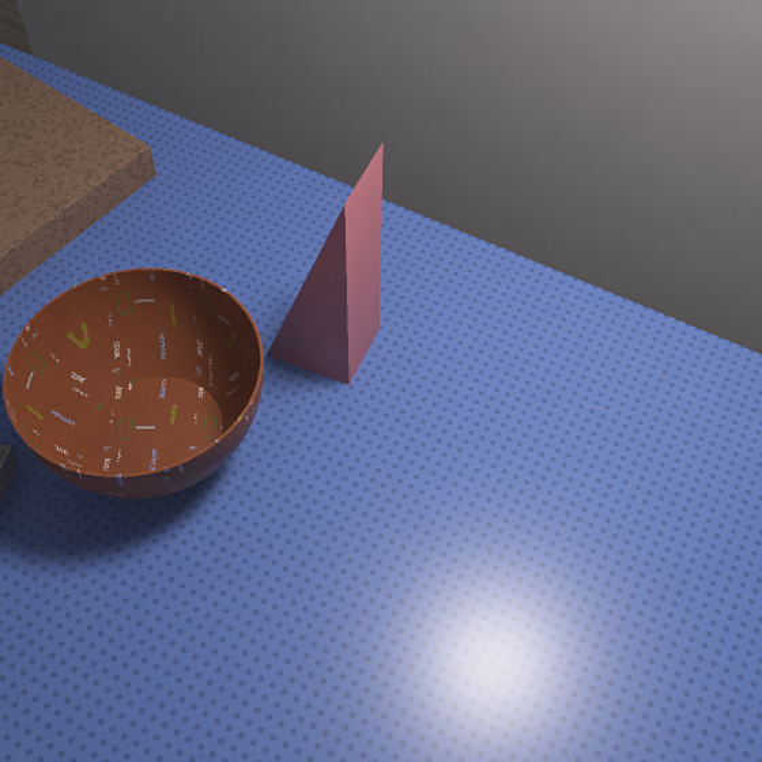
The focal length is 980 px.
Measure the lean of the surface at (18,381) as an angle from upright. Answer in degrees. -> 8 deg.
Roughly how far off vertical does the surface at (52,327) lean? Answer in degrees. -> 9 deg.
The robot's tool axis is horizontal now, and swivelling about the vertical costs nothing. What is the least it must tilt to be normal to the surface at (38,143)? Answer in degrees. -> 90 deg.
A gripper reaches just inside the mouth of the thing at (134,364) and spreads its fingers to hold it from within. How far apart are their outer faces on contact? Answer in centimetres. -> 15.5 centimeters.
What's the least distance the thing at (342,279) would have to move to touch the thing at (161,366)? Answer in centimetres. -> 3.1 centimeters.
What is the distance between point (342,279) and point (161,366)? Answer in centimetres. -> 16.6 centimeters.
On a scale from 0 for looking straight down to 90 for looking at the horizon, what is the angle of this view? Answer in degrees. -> 35 deg.
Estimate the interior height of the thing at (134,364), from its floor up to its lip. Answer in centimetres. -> 7.7 centimeters.
